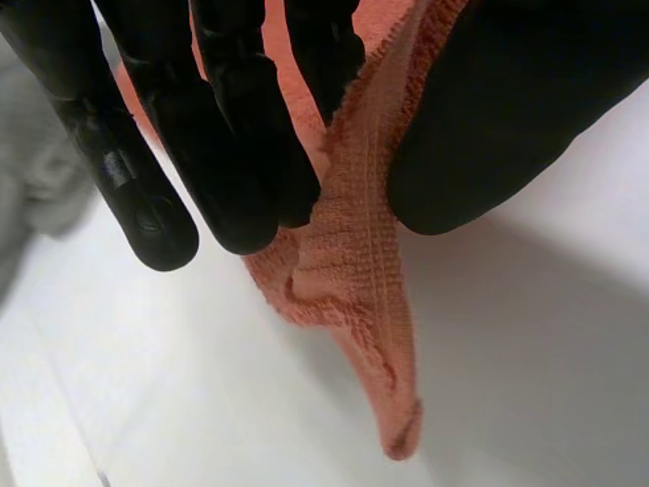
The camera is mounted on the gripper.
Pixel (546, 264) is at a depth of 7.1 inches.
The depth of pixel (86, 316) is 13.7 inches.
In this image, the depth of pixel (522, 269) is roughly 7.3 inches.
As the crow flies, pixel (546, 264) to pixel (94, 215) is 12.9 inches.
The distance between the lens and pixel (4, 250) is 17.3 inches.
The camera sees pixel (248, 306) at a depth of 10.2 inches.
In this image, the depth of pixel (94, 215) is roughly 15.3 inches.
